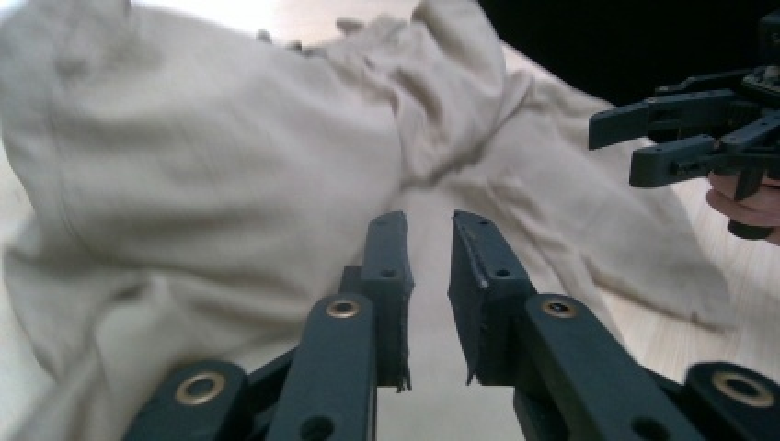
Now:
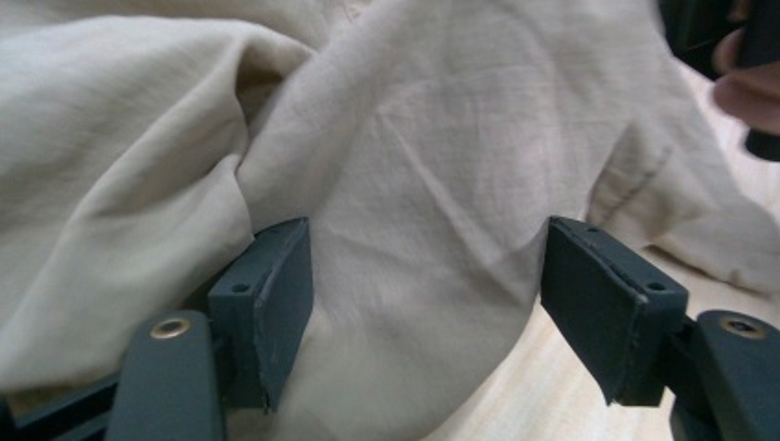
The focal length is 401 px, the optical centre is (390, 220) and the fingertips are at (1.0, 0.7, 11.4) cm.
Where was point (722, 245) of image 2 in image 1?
[683, 291]
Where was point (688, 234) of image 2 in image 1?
[657, 284]
